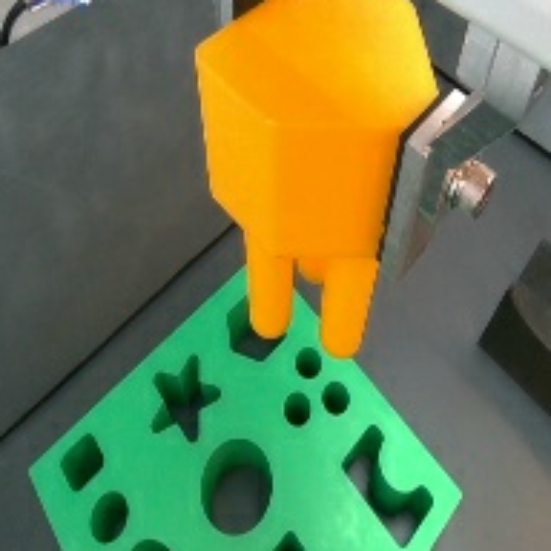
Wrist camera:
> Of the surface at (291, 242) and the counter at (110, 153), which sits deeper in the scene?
The counter at (110, 153).
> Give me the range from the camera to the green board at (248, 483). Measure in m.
0.376 meters.
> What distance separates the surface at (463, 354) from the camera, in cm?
42.6 centimeters.
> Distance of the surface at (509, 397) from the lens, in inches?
16.0 inches.
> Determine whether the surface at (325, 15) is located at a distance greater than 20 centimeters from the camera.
No.
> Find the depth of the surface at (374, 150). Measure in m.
0.114 meters.
